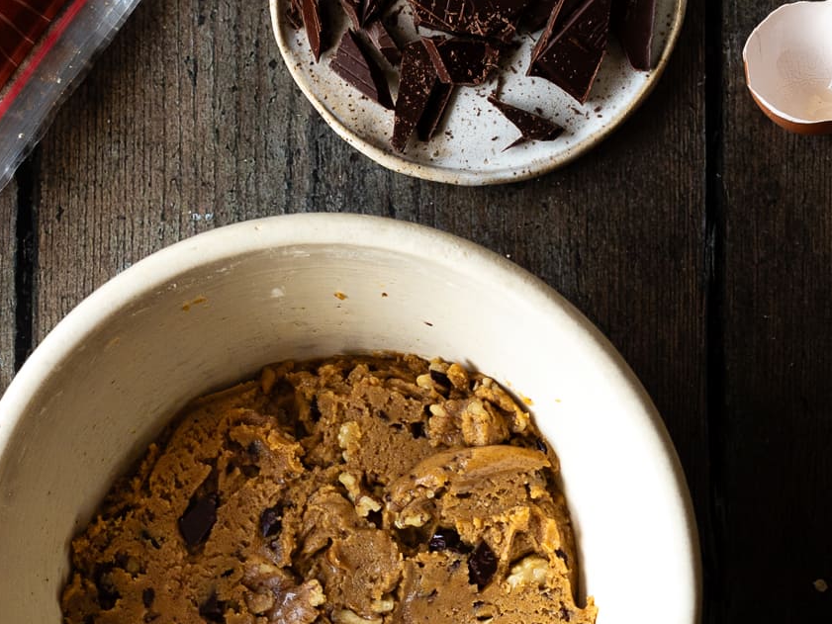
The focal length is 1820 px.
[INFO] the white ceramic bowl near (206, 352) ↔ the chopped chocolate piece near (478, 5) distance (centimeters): 15
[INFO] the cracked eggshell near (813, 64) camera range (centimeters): 60
